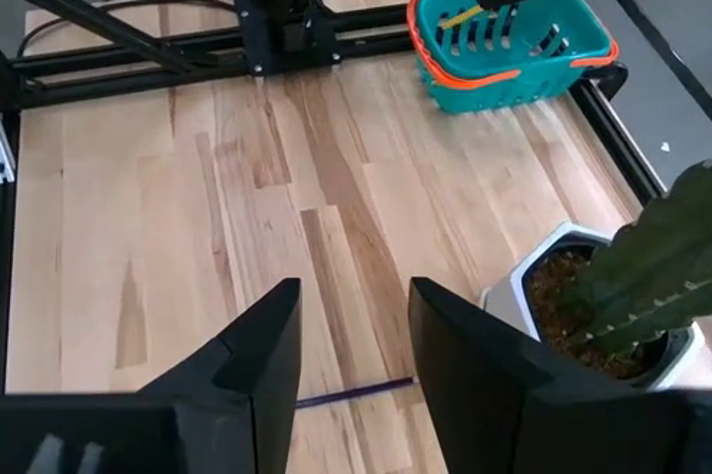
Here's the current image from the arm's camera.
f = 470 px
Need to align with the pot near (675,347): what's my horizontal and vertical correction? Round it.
26 cm right, then 16 cm down

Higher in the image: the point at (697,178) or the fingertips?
the point at (697,178)

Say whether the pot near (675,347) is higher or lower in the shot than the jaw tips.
lower

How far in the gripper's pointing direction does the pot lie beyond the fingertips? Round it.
20 cm

